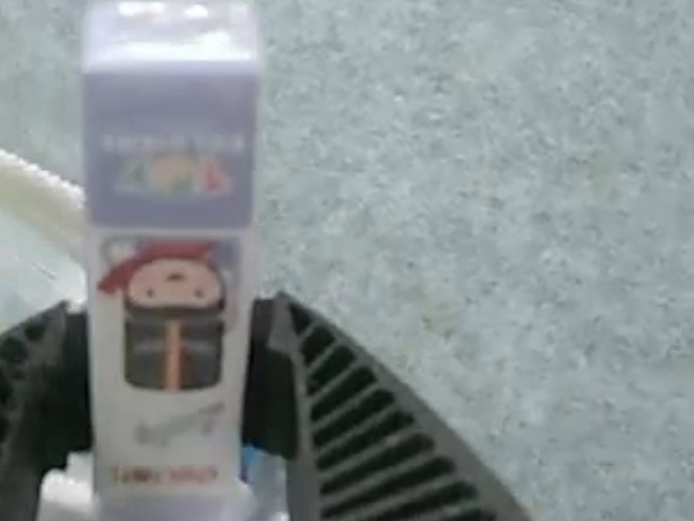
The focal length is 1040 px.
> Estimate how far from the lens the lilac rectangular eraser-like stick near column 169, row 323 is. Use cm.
12.2 cm
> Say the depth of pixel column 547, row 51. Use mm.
419 mm
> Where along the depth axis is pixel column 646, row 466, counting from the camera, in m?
0.342 m
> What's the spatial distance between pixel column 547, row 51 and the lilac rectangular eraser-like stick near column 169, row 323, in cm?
32.6 cm
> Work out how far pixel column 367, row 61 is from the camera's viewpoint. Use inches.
16.1 in
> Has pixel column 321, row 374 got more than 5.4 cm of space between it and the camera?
yes
